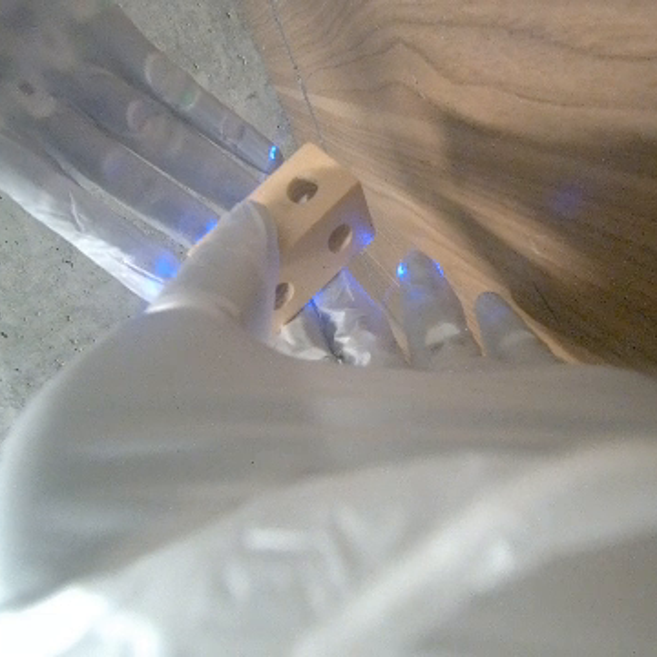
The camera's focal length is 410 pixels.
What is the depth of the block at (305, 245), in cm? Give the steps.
True size ≈ 3.5 cm
Edges: (253, 193), (334, 274)
Apparent size = √((334 − 253)² + (274 − 193)²) = 115 px
Depth = focal length × true size / apparent size = 410 × 3.5 / 115 = 12.5 cm
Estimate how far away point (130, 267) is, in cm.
16.7
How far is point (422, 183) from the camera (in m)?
0.25
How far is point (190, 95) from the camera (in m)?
0.19
